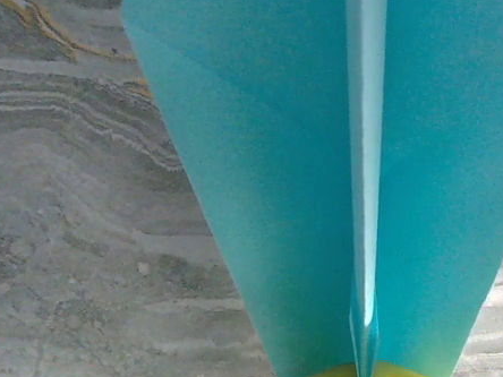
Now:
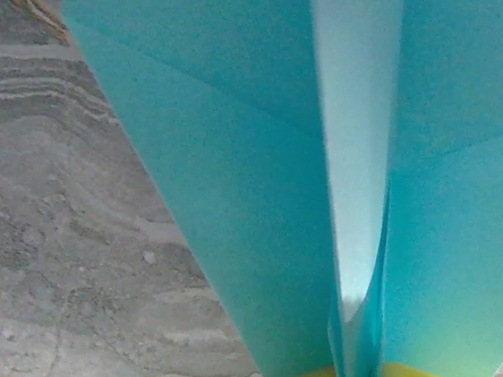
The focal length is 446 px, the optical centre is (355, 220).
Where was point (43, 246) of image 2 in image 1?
[32, 258]
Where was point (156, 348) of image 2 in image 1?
[145, 359]
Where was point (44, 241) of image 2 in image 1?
[34, 253]
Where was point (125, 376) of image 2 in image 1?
out of view
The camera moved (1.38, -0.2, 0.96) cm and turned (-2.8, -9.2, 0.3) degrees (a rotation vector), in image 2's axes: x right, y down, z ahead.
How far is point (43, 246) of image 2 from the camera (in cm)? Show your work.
Same point in image 1: (32, 258)
Lens distortion: small
Corrected for the turn = (32, 258) rotated by (2.8, 9.2, -0.3) degrees = (131, 235)
Parallax in x = 131 - 43 = 88 px
Pixels from centre = 131 - 355 = -224 px
Depth = (focal length · move right - pixels from centre · move ahead) / parallax = (446 · 1.38 - (-224) · 0.96) / 88 = (615.48 - (-215.04)) / 88 = 830.52 / 88 = 9.4 cm
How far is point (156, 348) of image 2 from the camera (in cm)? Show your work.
Same point in image 1: (145, 359)
Lens distortion: small
Corrected for the turn = (145, 359) rotated by (2.8, 9.2, -0.3) degrees = (230, 329)
Parallax in x = 230 - 156 = 74 px
Pixels from centre = 230 - 355 = -125 px
Depth = (focal length · move right - pixels from centre · move ahead) / parallax = (446 · 1.38 - (-125) · 0.96) / 74 = (615.48 - (-120)) / 74 = 735.48 / 74 = 9.9 cm
